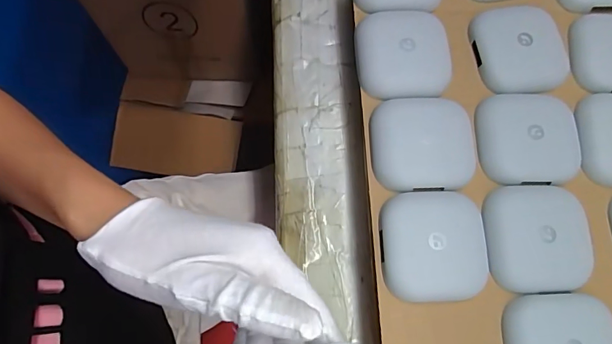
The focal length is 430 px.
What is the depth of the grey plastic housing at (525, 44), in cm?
29.7
